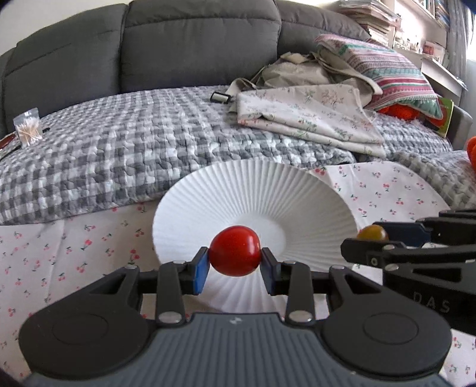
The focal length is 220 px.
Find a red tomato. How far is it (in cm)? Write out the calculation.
Pixel: (235, 249)
Edges: (208, 251), (260, 251)
Apparent size = 260 - 208 = 52 px
Real size ~ 3.2 cm
Depth = focal length * real size / apparent size = 220 * 3.2 / 52 = 13.5 cm
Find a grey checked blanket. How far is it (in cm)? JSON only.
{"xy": [114, 151], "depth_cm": 28.6}
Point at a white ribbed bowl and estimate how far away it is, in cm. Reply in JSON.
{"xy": [298, 218], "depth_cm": 25.6}
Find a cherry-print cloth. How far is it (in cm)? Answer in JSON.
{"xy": [81, 255], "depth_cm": 21.6}
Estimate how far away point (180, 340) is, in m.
0.050
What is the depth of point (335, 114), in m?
0.432
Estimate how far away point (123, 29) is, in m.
0.553
